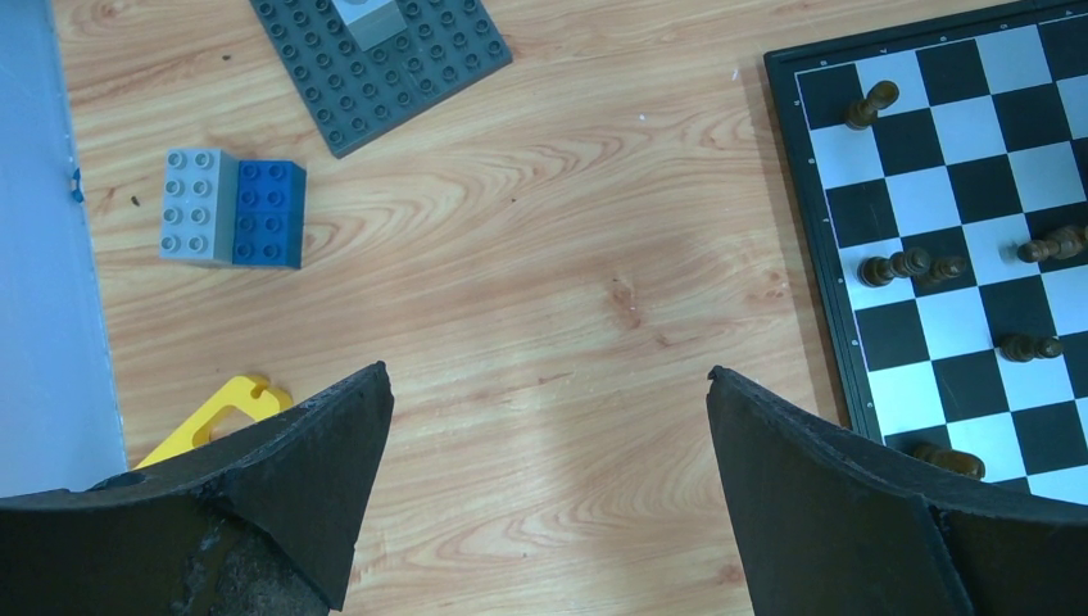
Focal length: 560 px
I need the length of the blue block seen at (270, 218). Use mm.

Roughly 63 millimeters at its longest.

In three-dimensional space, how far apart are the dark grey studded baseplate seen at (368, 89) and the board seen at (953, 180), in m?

My estimate is 0.352 meters.

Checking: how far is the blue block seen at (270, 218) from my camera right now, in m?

It's about 0.328 meters away.

